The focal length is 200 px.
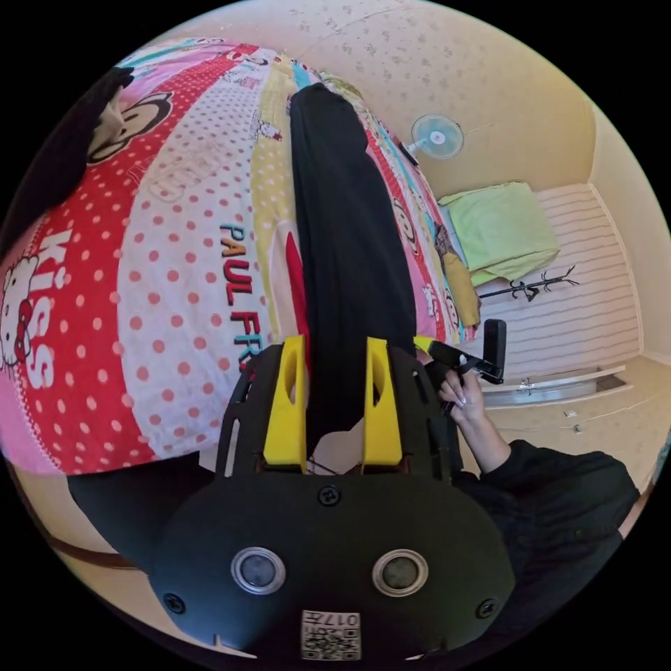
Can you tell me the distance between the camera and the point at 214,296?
0.142m

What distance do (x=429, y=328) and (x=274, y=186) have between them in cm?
45.5

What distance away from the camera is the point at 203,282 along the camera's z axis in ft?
0.442

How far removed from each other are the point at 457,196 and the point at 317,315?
8.522 feet

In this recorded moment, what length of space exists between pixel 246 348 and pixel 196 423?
7.8 cm

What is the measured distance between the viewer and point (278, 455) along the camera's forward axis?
6.2 cm

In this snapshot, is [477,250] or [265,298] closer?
[265,298]

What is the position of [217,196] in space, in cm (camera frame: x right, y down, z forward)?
(-12.6, -15.3, 14.9)

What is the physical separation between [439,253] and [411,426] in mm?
965

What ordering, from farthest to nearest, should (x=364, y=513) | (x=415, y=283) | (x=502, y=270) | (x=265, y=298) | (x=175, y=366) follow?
(x=502, y=270) → (x=415, y=283) → (x=265, y=298) → (x=175, y=366) → (x=364, y=513)

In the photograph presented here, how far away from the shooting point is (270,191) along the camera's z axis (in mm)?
203

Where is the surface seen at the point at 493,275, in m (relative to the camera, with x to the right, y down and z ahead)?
(1.786, -0.781, 1.773)

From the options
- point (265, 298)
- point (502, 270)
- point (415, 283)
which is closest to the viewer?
point (265, 298)

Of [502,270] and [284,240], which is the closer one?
[284,240]

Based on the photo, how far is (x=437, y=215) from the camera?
1.009 metres

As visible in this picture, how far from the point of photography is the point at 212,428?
0.145 metres

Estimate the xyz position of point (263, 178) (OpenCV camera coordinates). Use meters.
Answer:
(-0.099, -0.220, 0.197)

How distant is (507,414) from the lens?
4.568ft

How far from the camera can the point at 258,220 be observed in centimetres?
18.2

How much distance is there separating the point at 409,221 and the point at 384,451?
760 millimetres

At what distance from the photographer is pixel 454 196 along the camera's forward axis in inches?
65.45

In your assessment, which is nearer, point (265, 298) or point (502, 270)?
point (265, 298)

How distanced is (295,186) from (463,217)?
2.397m
